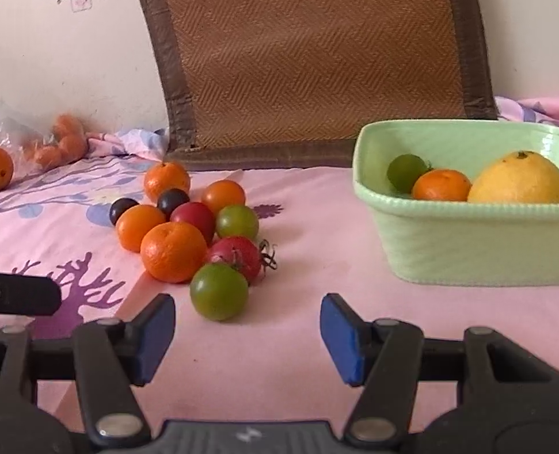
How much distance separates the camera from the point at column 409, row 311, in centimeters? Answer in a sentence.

The camera is separated from the point at column 409, row 311 by 20 cm.

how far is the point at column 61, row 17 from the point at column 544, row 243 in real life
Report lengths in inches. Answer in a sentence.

Between the point at column 544, row 243 and the point at column 61, row 17, the distance is 24 in.

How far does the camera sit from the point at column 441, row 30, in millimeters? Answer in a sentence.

From the lens, the point at column 441, row 30 is about 400 mm away.

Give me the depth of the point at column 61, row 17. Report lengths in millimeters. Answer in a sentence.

In camera coordinates, the point at column 61, row 17 has a depth of 485 mm.

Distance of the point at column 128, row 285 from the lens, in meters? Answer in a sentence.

In camera coordinates, the point at column 128, row 285 has a depth of 0.24 m.

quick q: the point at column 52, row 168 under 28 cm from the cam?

no

